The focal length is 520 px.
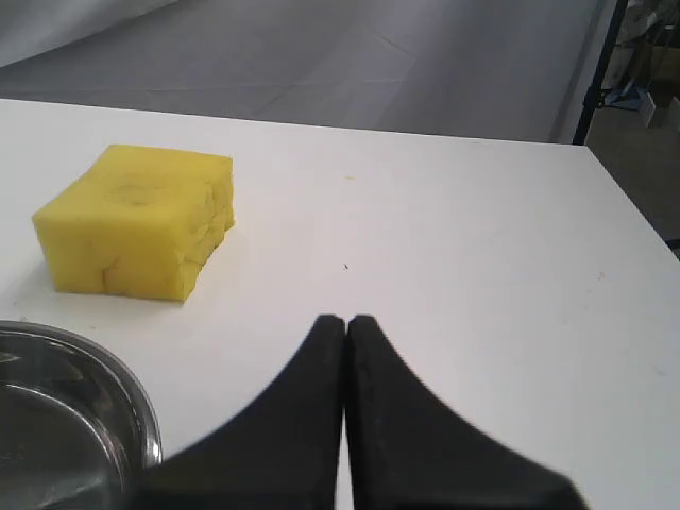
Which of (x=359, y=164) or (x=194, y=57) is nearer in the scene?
(x=359, y=164)

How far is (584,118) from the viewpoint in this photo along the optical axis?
116.3 cm

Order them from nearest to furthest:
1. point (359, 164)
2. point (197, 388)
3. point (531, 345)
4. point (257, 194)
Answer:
point (197, 388), point (531, 345), point (257, 194), point (359, 164)

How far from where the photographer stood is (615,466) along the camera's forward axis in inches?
12.15

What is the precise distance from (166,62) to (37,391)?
1.045 metres

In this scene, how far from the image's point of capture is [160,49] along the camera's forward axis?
1.196 m

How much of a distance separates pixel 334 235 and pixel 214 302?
13.5 cm

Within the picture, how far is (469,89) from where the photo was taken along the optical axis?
1.207m

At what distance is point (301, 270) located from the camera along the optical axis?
0.437 metres

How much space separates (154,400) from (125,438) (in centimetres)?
3.8

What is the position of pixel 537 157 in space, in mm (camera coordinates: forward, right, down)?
(668, 251, -96)

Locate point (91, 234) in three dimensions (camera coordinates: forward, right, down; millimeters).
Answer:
(365, -171, 0)

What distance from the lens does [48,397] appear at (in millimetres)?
313

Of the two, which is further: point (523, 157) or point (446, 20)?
point (446, 20)

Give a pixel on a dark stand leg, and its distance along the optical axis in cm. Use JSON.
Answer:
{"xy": [599, 70], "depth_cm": 110.8}

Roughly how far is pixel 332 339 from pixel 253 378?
25.5cm

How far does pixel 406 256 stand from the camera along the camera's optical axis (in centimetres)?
46.6

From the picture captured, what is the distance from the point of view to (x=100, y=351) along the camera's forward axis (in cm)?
30.1
